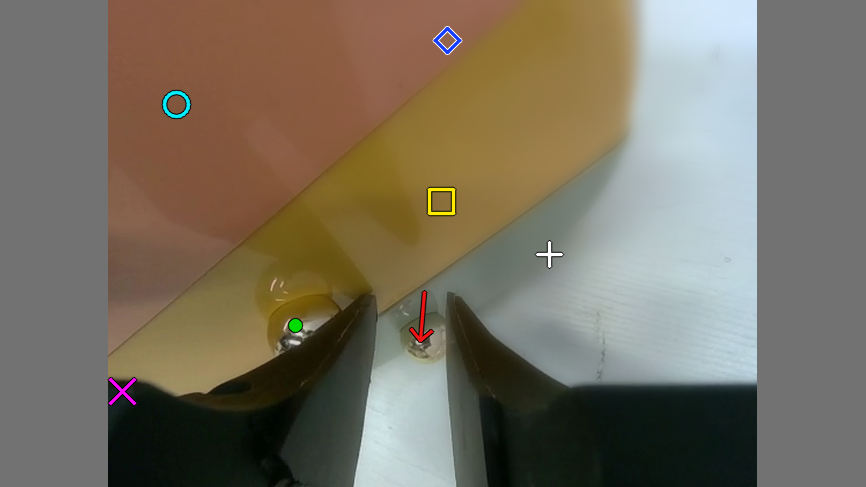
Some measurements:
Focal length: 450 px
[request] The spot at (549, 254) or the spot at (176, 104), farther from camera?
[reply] spot at (549, 254)
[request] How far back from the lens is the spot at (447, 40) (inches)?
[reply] 3.4
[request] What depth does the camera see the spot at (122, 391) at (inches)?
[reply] 1.3
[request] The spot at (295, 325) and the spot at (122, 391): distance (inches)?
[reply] 3.7
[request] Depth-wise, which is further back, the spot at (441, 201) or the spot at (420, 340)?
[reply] spot at (420, 340)
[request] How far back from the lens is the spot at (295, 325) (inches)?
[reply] 4.9
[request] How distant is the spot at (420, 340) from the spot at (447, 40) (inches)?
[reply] 5.3
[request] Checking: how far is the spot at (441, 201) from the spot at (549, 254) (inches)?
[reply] 5.2
